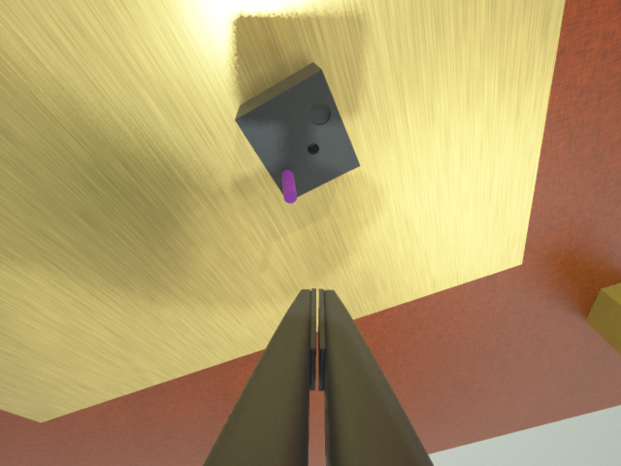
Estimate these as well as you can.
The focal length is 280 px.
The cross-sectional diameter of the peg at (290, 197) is 0.010 metres.
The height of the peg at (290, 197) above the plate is 0.036 metres.
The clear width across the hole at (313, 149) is 0.009 metres.
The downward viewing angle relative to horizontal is 52°.
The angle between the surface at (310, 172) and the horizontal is 0°.
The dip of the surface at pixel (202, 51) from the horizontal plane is 0°.
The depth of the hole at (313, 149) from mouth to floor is 0.018 metres.
